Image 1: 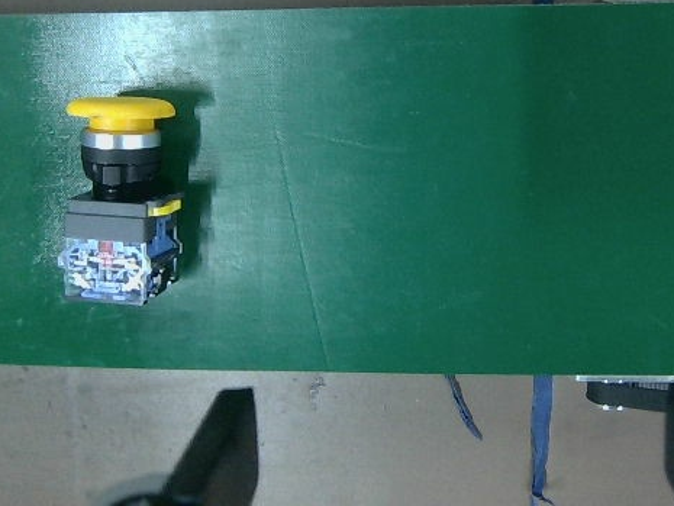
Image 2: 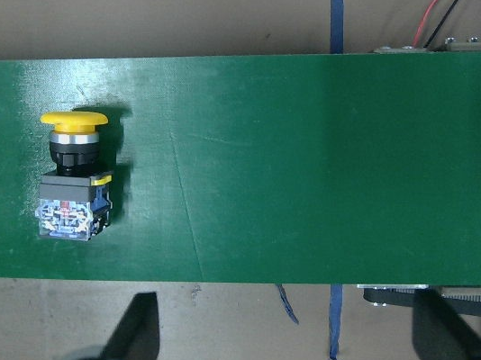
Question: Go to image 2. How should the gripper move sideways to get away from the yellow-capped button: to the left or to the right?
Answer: right

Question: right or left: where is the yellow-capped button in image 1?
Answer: left

